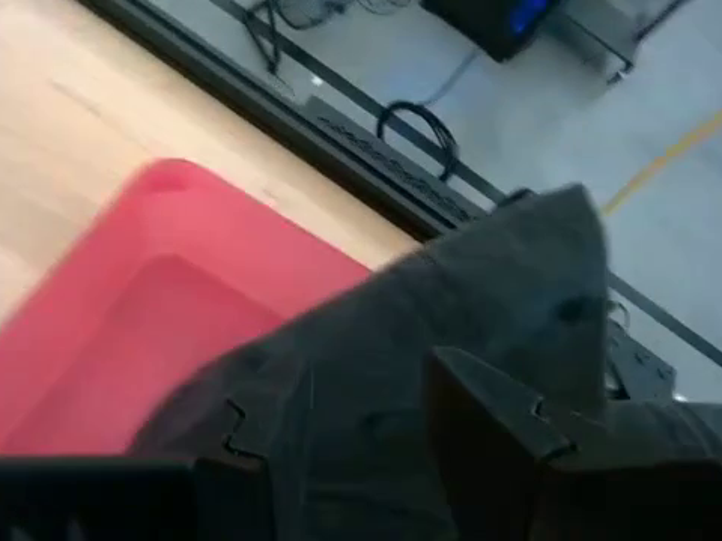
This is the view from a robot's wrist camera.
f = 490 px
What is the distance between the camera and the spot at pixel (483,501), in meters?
0.08 meters.
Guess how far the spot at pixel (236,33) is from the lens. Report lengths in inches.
56 inches.
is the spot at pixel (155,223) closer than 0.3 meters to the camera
Yes.
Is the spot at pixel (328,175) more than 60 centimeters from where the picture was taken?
No.
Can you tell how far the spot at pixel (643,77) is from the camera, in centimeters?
234 centimeters.
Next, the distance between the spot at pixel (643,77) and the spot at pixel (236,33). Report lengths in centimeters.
190 centimeters.
